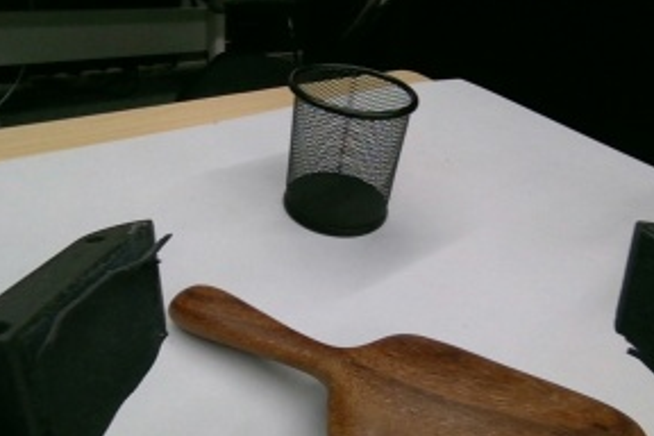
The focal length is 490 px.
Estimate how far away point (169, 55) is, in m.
2.151
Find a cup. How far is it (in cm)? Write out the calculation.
Position in the image: (344, 89)
Endpoints: (347, 235), (354, 67)
Size in pixels = sqrt((354 - 347)**2 + (235 - 67)**2) = 168 px
Actual size ~ 12.7 cm
Distance from the camera = focal length * actual size / size in pixels = 490 * 12.7 / 168 = 37.0 cm
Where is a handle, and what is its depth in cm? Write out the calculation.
Position in the image: (210, 314)
Endpoints: (249, 349), (263, 311)
Size in pixels = sqrt((263 - 249)**2 + (349 - 311)**2) = 40 px
Actual size ~ 2.2 cm
Distance from the camera = focal length * actual size / size in pixels = 490 * 2.2 / 40 = 26.9 cm
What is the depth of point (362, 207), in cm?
35.8
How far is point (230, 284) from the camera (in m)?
0.308
